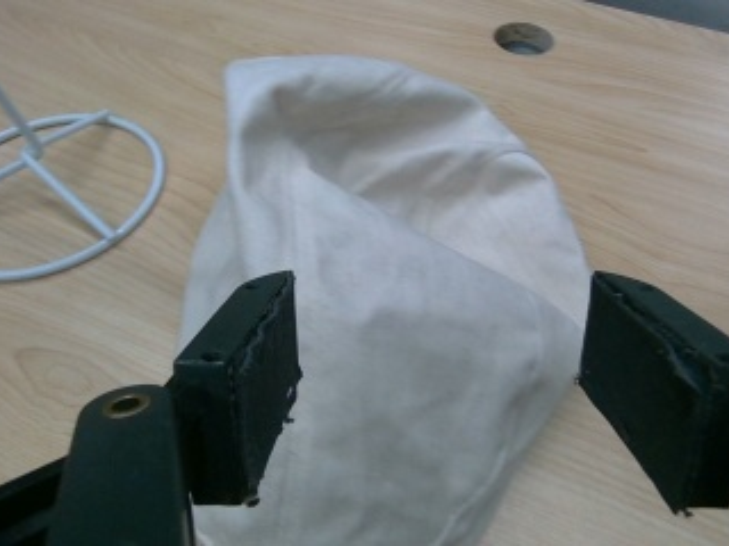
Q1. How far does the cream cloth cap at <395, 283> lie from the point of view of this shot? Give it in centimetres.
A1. 17.2 cm.

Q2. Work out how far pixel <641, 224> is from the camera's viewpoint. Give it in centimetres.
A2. 28.2 cm.

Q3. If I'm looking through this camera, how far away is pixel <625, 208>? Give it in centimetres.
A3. 29.0 cm.

